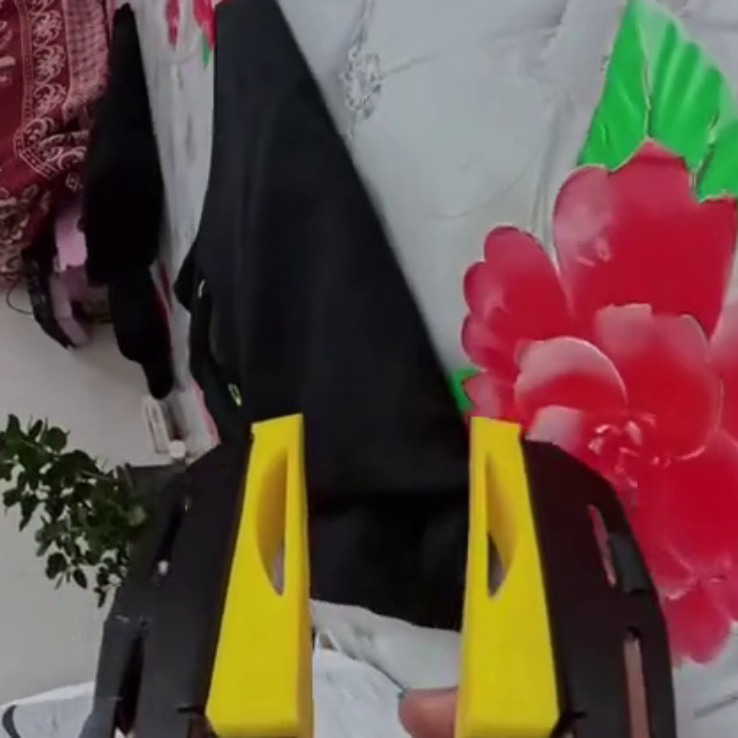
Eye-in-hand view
Operator: If I'm looking through this camera, how far away is the surface at <170, 664>?
Robot: around 6.1 centimetres
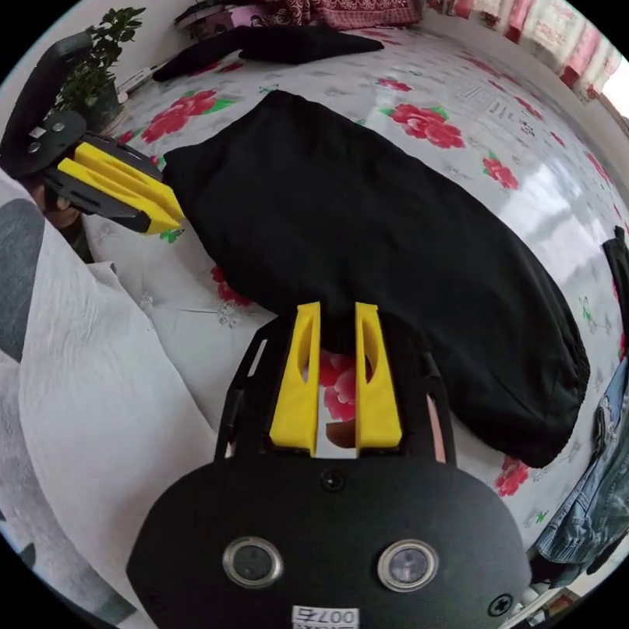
Operator: If I'm looking through this camera, how far away is the surface at <457, 416>?
Robot: around 18.8 centimetres
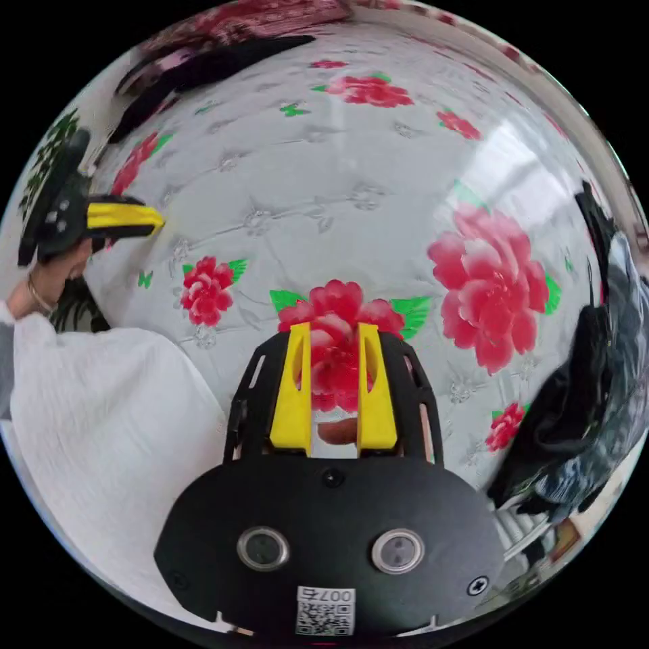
Operator: If I'm looking through this camera, how far away is the surface at <214, 458>?
Robot: around 21.5 centimetres
